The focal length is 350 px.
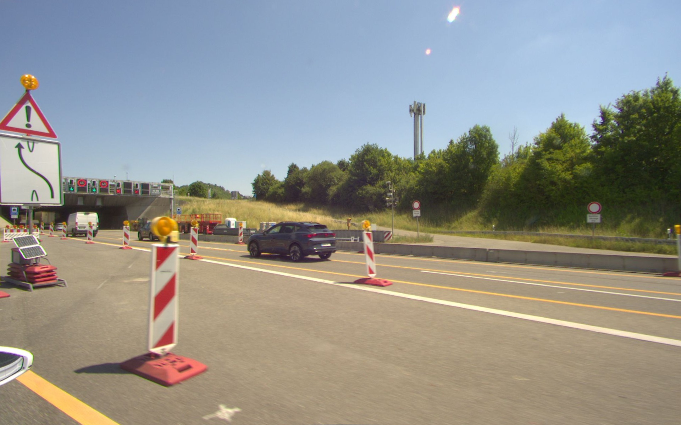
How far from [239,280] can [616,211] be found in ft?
100.0

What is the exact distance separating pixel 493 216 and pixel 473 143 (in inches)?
401

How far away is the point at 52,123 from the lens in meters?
8.98

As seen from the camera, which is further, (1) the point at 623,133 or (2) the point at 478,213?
(2) the point at 478,213

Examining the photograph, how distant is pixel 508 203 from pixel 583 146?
8.53 m

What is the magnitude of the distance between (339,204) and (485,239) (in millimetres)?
34938

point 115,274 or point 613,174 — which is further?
point 613,174

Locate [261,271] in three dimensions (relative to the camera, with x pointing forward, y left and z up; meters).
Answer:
(10.48, 2.40, -1.53)

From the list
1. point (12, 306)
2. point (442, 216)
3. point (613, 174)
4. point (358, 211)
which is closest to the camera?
point (12, 306)

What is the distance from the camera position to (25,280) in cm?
814

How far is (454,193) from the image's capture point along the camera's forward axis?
150ft

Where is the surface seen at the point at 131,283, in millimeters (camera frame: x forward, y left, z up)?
(8547, 5130, -1515)

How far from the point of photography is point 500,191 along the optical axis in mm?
39021

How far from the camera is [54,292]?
7398 millimetres

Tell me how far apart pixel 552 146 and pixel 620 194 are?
8141 millimetres

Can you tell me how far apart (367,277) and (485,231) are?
3045 centimetres

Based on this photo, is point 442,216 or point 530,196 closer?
point 530,196

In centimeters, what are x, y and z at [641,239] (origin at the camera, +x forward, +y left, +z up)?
(2032, -1754, -116)

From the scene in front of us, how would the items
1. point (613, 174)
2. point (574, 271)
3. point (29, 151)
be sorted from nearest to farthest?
point (29, 151)
point (574, 271)
point (613, 174)

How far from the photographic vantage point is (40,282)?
26.4 ft

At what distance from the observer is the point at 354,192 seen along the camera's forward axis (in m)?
60.4

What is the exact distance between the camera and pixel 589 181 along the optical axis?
98.7 feet

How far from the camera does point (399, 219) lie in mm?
47656
